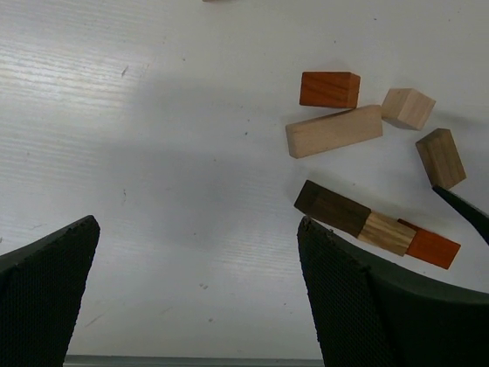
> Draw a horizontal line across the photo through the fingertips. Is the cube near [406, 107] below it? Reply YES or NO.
NO
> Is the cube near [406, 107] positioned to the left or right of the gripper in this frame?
right
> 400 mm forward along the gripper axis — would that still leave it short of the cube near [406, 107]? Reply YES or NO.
NO
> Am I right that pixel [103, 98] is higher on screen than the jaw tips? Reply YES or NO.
YES
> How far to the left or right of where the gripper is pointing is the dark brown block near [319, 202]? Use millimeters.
104 mm to the right
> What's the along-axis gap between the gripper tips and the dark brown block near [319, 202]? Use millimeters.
101 mm
